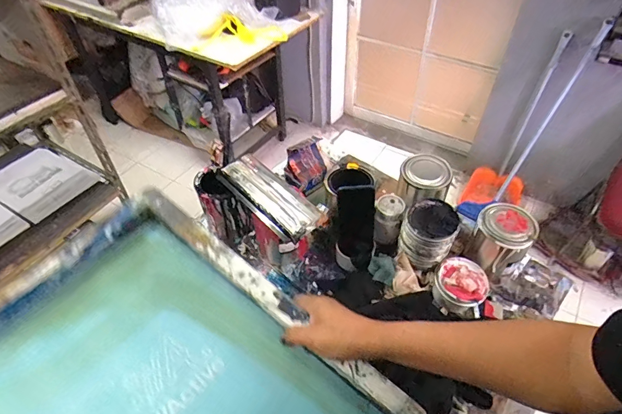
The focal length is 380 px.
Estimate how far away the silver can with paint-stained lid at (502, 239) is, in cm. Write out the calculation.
Opposite edges: (524, 209), (476, 262)
Actual span: about 14.7 cm
Apparent span = sqrt((524 - 476)^2 + (262 - 209)^2) = 72 px
Depth = focal length * actual span / apparent span = 380 * 14.7 / 72 = 77.6 cm
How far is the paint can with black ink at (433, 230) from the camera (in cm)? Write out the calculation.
Opposite edges: (425, 198), (425, 270)
Actual span: about 14.7 cm
Apparent span = 270 - 198 = 72 px
Depth = focal length * actual span / apparent span = 380 * 14.7 / 72 = 77.6 cm
